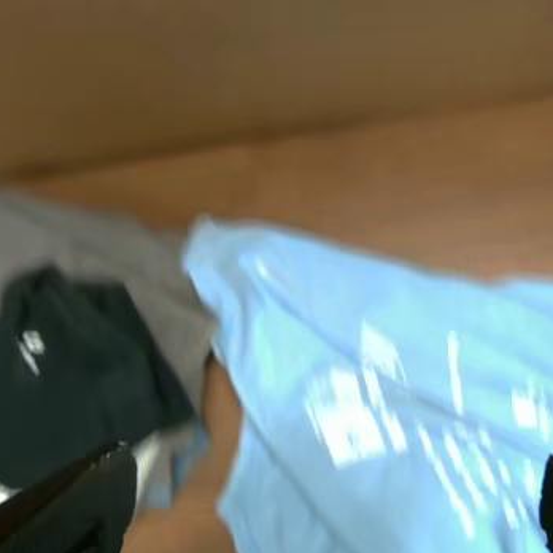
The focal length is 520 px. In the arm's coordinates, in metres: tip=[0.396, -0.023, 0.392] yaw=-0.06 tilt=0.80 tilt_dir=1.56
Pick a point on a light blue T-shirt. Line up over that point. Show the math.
Light blue T-shirt: pixel (420, 375)
Going straight down, the gripper lands at: (362, 469)
Error right in the image: about 0.056 m
Error up in the image: about 0.086 m
Image right, in the arm's axes = (cos(yaw), sin(yaw)) = (cos(-0.06), sin(-0.06)) = (0.998, -0.060)
Image up, in the arm's axes = (-sin(yaw), cos(yaw)) = (0.060, 0.998)
Move = error right * image right + error up * image up = 0.056 * (0.998, -0.060) + 0.086 * (0.060, 0.998) = (0.061, 0.082) m
Target = tip + move = (0.396, -0.023) + (0.061, 0.082) = (0.457, 0.059) m
Length of the move = sqrt(0.061^2 + 0.082^2) = 0.102 m
Lined up already (within 0.02 m)? 0.102 >= 0.02, so no
